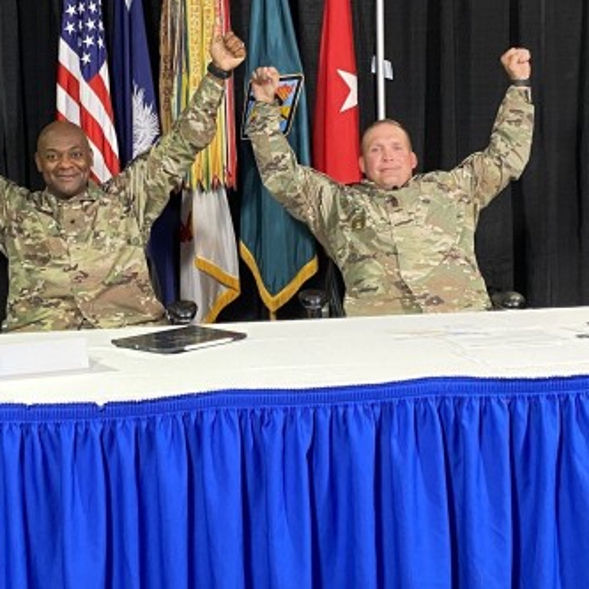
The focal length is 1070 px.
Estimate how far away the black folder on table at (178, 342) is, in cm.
227.5
